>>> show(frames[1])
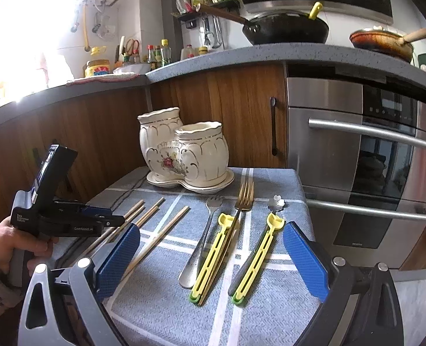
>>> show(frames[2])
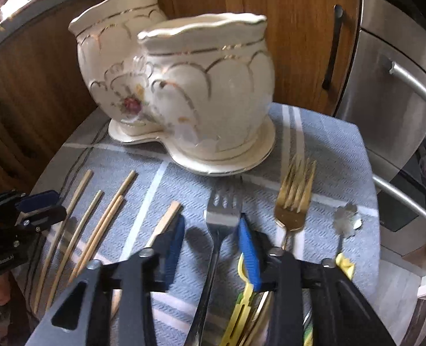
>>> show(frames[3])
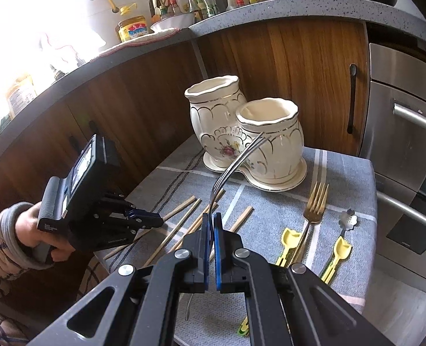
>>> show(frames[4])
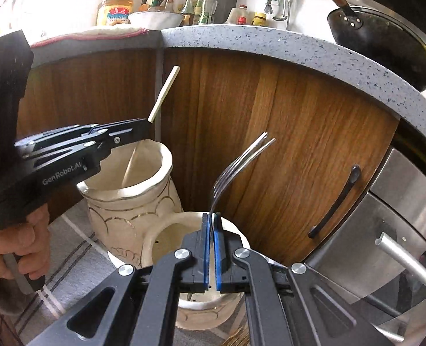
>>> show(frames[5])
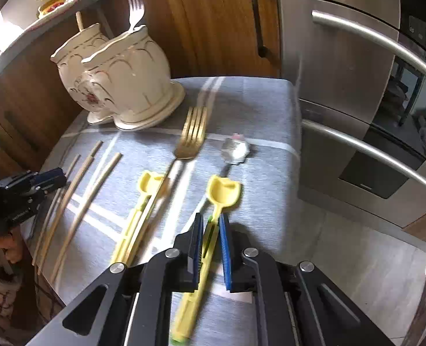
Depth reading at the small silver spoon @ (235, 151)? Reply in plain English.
Estimated at 157 millimeters.

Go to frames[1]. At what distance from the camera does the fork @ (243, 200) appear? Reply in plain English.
That's 283 millimeters.

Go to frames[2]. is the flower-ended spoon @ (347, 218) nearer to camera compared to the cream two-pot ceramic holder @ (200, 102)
No.

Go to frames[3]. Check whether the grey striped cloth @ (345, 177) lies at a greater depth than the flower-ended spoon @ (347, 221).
Yes.

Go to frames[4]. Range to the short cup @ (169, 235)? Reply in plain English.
The short cup @ (169, 235) sits about 134 millimeters away.

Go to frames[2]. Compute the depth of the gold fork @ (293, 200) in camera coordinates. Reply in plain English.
I'd estimate 132 millimeters.

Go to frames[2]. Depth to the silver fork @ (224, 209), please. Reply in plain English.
Close to 125 millimeters.

